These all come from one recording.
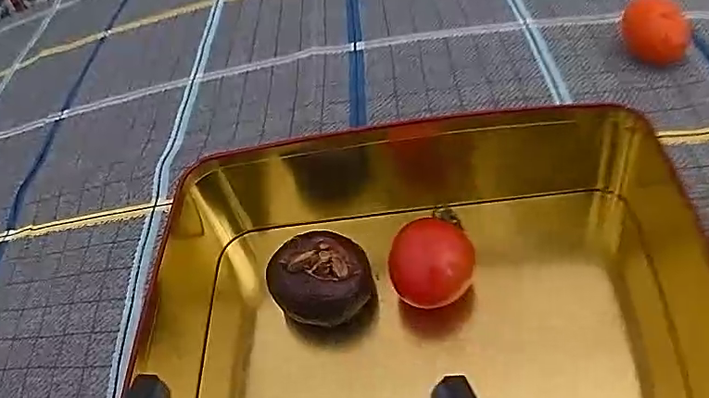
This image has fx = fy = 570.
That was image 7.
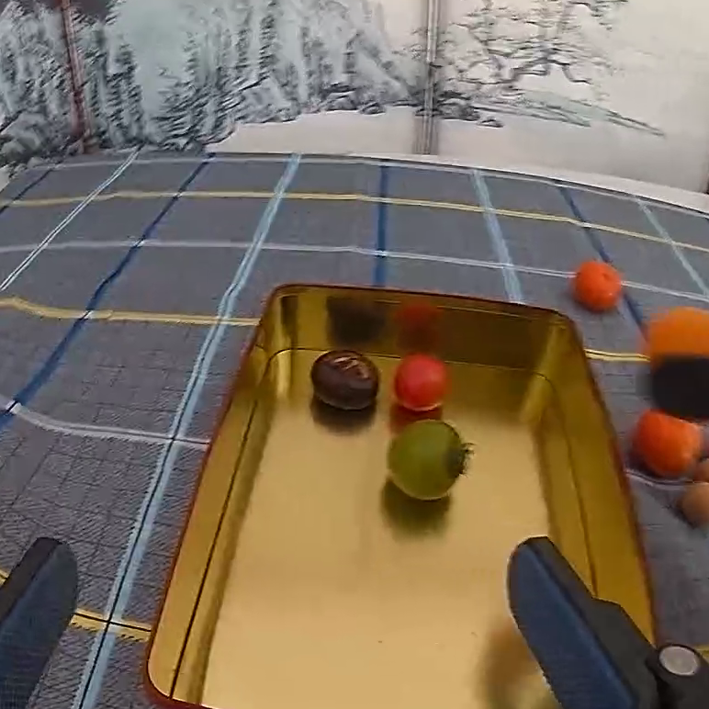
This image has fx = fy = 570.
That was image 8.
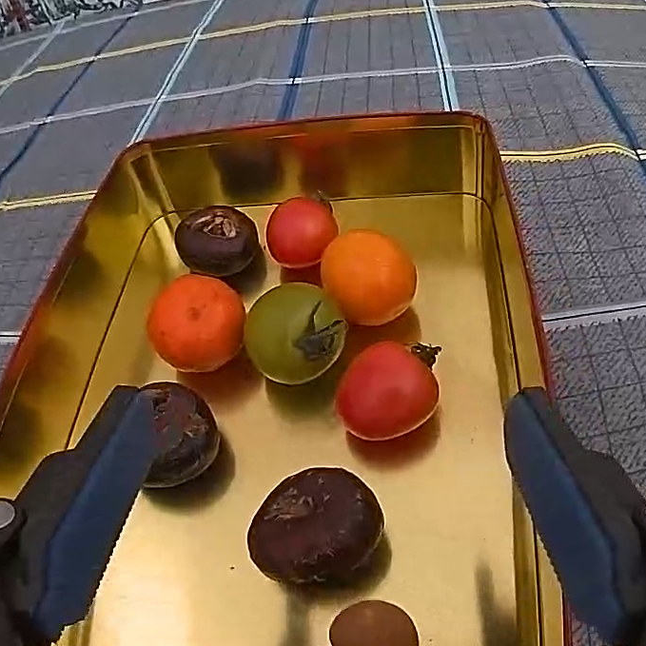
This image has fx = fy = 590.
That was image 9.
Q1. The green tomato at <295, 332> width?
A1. roughly 0.036 m

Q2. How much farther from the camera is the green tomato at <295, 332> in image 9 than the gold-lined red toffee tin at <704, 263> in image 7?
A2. 0.064 m

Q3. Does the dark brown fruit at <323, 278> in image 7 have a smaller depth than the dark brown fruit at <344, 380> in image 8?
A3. yes

